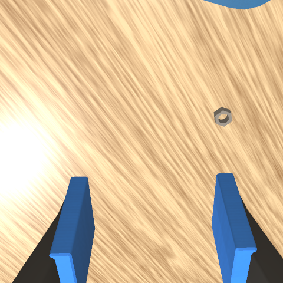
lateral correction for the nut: right
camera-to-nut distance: 297 mm
